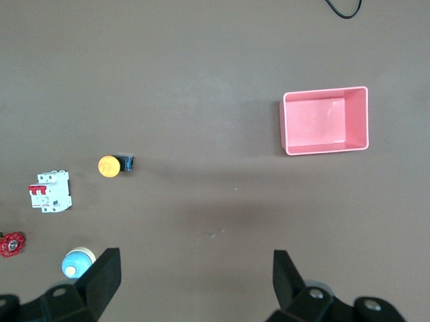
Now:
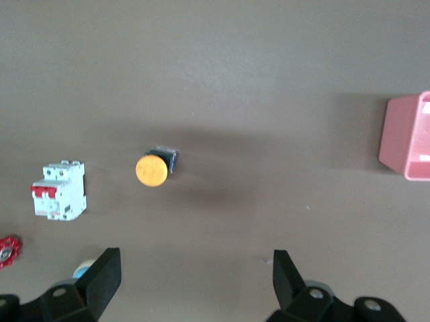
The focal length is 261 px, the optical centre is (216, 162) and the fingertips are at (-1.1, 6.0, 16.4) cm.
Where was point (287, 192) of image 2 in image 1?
[219, 178]
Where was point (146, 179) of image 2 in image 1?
[105, 172]
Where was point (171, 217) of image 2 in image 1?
[134, 205]
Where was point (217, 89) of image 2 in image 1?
[156, 108]
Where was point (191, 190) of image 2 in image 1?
[146, 183]
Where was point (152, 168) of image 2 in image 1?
[109, 164]
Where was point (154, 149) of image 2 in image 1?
[115, 155]
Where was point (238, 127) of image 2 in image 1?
[174, 133]
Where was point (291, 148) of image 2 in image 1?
[216, 145]
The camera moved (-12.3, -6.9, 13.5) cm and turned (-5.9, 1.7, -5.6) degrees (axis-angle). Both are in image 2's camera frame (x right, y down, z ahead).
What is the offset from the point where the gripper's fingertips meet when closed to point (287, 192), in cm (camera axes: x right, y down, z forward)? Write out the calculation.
In image 1: (219, 178)
Lens distortion: small
With the camera's turn undone = (219, 178) rotated by (5.9, -1.7, 5.6) degrees = (211, 151)
Disparity in x = 211 - 287 = -76 px
Pixels from centre = 211 - 216 = -5 px
Depth = (focal length * move right - pixels from centre * move ahead) / disparity = (261 * (-12.3) - (-5) * 13.5) / (-76) = (-3210.3 - (-67.5)) / (-76) = -3142.8 / (-76) = 41.4 cm
Right of the camera ≈ 11.3 cm
Down from the camera ≈ 4.9 cm
From the fingertips = (right, down, depth) - fingertips = (11.3, 4.9, 41.4) - (-1.1, 6.0, 16.4) = (12.4, -1.1, 25.0) cm
Between the fingers? no
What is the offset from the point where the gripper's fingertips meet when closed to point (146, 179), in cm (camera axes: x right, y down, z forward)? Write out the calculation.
In image 1: (105, 172)
Lens distortion: small
With the camera's turn undone = (105, 172) rotated by (5.9, -1.7, 5.6) degrees = (96, 134)
Disparity in x = 96 - 146 = -50 px
Pixels from centre = 96 - 216 = -120 px
Depth = (focal length * move right - pixels from centre * move ahead) / disparity = (261 * (-12.3) - (-120) * 13.5) / (-50) = (-3210.3 - (-1620)) / (-50) = -1590.3 / (-50) = 31.8 cm
Right of the camera = (x - centre x) * depth / focal length = (146 - 216) * 31.8 / 261 = -8.5 cm
Down from the camera = (y - centre y) * depth / focal length = (179 - 162) * 31.8 / 261 = 2.1 cm
From the fingertips = (right, down, depth) - fingertips = (-8.5, 2.1, 31.8) - (-1.1, 6.0, 16.4) = (-7.4, -3.9, 15.4) cm
Between the fingers? no
